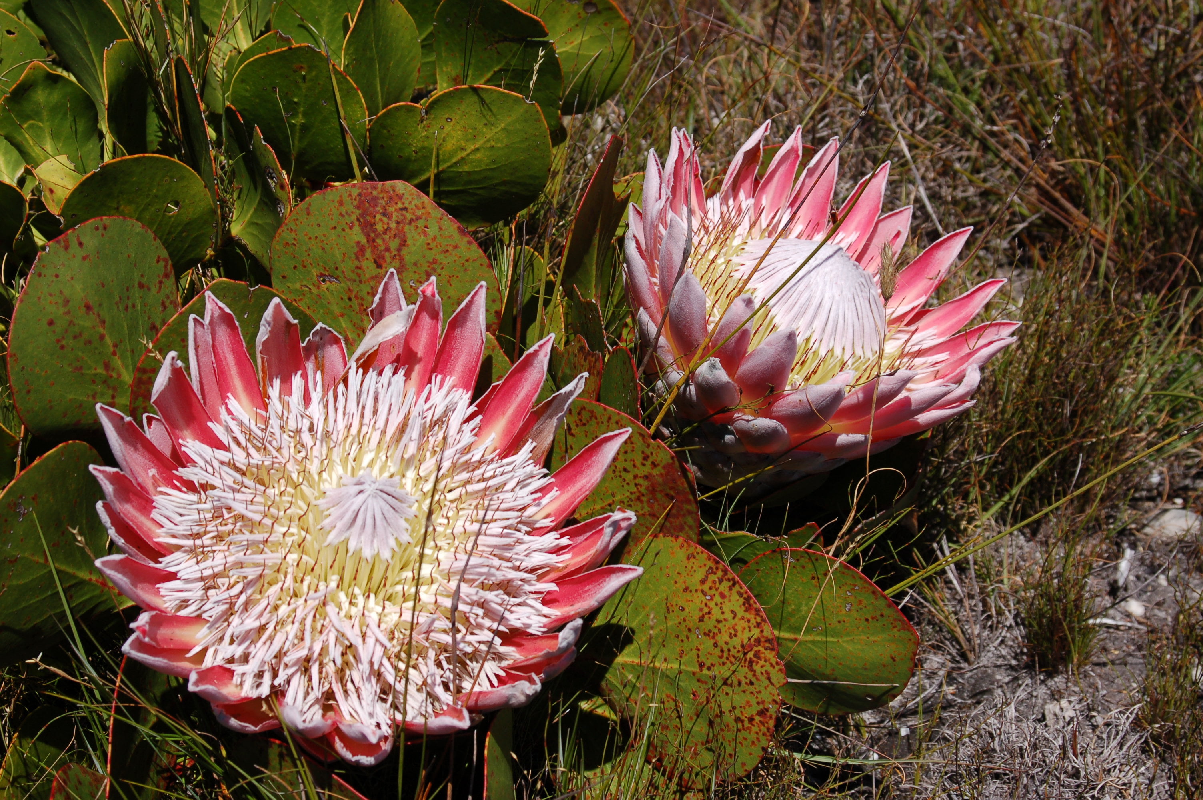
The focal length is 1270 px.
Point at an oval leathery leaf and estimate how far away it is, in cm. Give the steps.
Position in the image: (688, 663)
Endpoints: (645, 540), (729, 779)
Size in the image = √((729 - 645)² + (779 - 540)²) = 253 px
True size ≈ 9.5 cm
Distance = focal length · true size / size in the image = 1270 · 9.5 / 253 = 47.7 cm
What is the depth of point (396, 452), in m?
0.45
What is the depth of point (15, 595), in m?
0.41
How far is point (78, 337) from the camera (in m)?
0.45
